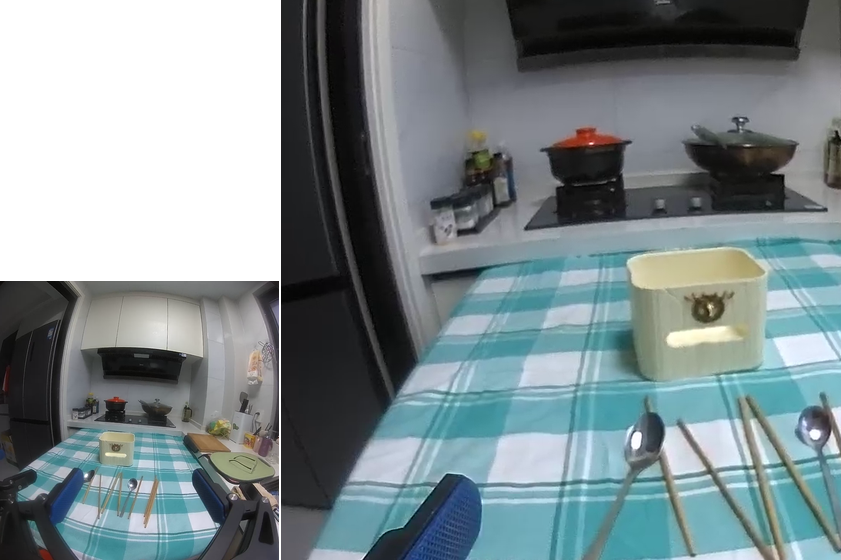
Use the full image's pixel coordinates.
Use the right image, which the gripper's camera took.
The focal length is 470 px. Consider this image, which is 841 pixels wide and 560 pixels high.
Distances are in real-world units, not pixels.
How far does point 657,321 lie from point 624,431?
0.431ft

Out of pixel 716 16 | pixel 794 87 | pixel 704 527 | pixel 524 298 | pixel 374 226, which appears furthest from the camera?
pixel 794 87

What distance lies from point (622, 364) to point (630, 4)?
3.569ft

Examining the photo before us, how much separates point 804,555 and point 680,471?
14.8cm

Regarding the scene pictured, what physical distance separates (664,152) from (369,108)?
95.0 cm

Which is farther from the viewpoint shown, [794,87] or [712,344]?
[794,87]

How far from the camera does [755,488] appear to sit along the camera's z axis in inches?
14.34

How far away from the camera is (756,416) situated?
1.502 ft

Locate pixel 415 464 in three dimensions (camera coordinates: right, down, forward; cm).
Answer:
(-16.9, 19.2, 47.9)

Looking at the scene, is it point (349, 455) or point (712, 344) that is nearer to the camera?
point (712, 344)

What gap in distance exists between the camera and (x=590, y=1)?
1.200 m

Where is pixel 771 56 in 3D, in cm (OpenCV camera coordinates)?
(61.8, -74.4, 129.4)

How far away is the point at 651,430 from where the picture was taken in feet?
1.456

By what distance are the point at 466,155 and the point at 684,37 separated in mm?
752

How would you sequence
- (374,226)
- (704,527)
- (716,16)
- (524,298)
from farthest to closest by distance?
(716,16) → (374,226) → (524,298) → (704,527)

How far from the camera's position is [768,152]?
1.092 meters

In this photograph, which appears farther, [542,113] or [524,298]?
[542,113]

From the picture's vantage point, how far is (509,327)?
2.538 feet

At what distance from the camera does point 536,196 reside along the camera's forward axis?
1.586m

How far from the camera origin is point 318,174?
0.987 m

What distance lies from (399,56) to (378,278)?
51.3 centimetres

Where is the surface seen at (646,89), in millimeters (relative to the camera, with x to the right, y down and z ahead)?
(248, -623, 1443)

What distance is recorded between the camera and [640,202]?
126.9 centimetres
